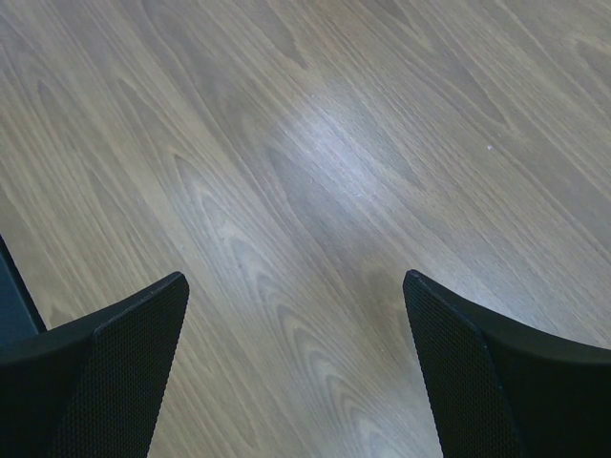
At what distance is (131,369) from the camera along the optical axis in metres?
0.103

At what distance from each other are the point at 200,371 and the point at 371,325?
137mm

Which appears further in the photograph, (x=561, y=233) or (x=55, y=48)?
(x=55, y=48)

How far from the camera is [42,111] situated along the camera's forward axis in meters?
0.356

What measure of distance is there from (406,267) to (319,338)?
0.080m

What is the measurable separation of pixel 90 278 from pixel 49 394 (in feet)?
0.936

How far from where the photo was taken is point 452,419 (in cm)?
10.1

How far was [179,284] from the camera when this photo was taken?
0.464ft

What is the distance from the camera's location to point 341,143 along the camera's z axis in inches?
11.24

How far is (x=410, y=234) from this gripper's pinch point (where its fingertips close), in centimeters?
14.2

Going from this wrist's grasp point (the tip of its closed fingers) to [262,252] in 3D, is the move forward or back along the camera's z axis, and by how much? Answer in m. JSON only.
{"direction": "forward", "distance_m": 0.140}

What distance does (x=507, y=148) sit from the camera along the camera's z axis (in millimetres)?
259

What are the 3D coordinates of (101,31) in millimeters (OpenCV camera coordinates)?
(-196, -190, 351)

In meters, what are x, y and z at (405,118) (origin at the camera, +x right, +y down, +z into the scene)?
(0.072, -0.083, 0.277)

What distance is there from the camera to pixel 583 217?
24.3 cm

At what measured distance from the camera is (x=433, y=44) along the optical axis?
10.99 inches

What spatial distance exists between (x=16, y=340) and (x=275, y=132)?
0.295 m

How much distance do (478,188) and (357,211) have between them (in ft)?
0.281

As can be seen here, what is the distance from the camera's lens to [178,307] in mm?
138

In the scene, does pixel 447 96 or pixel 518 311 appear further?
pixel 447 96

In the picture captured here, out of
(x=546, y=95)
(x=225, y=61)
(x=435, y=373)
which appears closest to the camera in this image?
(x=435, y=373)

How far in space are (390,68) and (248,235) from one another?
0.552 ft

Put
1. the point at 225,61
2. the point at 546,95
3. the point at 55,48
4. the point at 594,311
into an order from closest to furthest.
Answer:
the point at 594,311 < the point at 546,95 < the point at 225,61 < the point at 55,48

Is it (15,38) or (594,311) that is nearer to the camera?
(594,311)

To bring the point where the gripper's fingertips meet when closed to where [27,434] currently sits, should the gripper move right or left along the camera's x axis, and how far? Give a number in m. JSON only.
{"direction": "left", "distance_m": 0.044}

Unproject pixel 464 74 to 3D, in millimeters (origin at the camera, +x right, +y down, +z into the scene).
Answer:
(114, -114, 271)

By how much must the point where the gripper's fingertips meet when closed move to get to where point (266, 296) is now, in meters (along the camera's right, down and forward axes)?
(-0.025, 0.030, 0.135)
